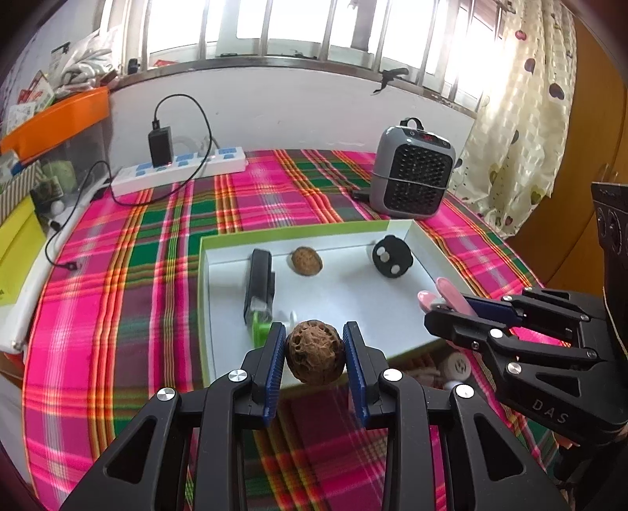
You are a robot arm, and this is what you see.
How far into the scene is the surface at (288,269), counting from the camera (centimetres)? 23.7 cm
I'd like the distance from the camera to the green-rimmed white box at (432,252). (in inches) 9.8 in
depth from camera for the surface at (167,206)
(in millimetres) 295 mm
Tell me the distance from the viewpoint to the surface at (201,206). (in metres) 0.299 m
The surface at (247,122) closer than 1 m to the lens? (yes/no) yes
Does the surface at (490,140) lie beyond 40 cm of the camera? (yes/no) yes
